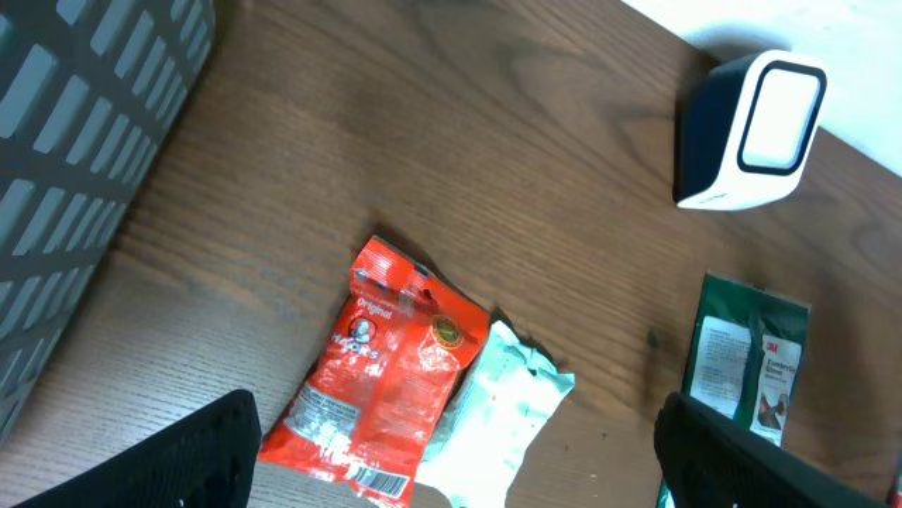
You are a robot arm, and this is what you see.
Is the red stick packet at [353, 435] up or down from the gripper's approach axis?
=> down
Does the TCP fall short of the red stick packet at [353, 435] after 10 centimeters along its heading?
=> yes
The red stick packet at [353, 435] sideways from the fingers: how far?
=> left: 6.5 centimeters
